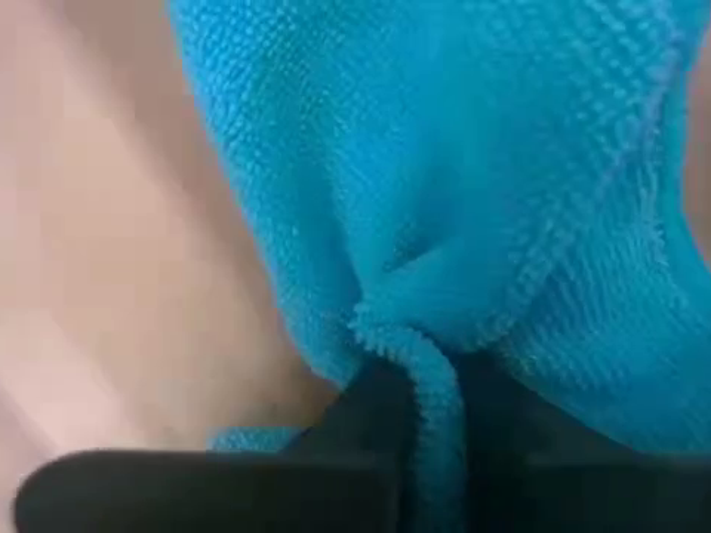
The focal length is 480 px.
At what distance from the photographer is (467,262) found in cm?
9.5

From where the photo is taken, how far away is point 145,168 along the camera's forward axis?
11.8 cm

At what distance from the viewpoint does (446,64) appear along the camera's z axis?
92mm

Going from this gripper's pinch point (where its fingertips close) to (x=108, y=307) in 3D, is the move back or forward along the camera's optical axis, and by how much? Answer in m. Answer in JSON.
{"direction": "forward", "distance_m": 0.027}

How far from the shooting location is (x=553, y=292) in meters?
0.09

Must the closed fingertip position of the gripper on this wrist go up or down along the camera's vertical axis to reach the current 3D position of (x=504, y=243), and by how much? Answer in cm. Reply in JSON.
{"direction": "up", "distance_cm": 2.4}

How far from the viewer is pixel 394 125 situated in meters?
0.10

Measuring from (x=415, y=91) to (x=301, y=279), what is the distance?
47 mm

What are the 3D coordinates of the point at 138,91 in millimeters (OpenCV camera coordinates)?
(-50, -41, 113)

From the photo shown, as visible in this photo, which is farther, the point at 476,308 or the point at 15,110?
the point at 15,110

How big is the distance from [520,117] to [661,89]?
0.076ft

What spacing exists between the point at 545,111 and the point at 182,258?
0.298 feet

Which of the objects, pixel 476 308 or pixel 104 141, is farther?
pixel 104 141

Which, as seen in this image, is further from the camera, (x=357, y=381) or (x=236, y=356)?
(x=236, y=356)

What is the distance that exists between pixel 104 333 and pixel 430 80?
0.11 m

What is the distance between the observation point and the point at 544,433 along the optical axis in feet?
0.20

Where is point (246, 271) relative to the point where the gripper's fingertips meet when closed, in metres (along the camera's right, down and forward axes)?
(-0.042, -0.018, 0.011)

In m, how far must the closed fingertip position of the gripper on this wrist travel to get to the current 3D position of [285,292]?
0.03

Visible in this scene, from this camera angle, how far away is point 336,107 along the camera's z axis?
10.2 centimetres

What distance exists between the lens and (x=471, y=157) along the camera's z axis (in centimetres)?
9.3

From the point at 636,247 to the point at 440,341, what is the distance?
0.137ft

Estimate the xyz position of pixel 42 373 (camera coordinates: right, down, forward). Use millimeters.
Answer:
(-97, 33, 151)

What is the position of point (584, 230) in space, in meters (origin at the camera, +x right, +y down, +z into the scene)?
(0.044, -0.007, 0.089)

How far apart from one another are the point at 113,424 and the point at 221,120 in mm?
102

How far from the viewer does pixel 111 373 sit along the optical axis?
5.62 inches
